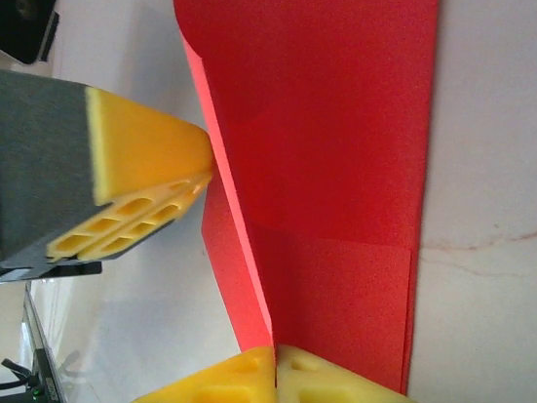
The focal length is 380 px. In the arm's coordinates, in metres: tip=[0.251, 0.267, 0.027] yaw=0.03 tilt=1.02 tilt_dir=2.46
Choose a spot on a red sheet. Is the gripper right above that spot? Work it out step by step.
Red sheet: at (313, 83)
Where the gripper would land: (325, 357)
Offset right in the image ~ 0.006 m (measured in the arm's xy plane; from this camera angle, the point appears left of the landing spot)
Offset up in the image ~ 0.074 m
Image right, in the arm's axes = (cos(yaw), sin(yaw)) = (cos(0.03), sin(0.03)) = (1.000, 0.030)
Image up, in the arm's axes = (-sin(yaw), cos(yaw)) = (-0.030, 1.000)
Move = offset right * image right + offset up * image up = 0.006 * (1.000, 0.030) + 0.074 * (-0.030, 1.000) = (0.004, 0.074) m
Goal = tip + move = (0.251, 0.267) + (0.004, 0.074) = (0.255, 0.341) m
Distance to move = sqrt(0.004**2 + 0.074**2) = 0.074 m
Lined up (within 0.02 m)? 0.074 >= 0.02, so no
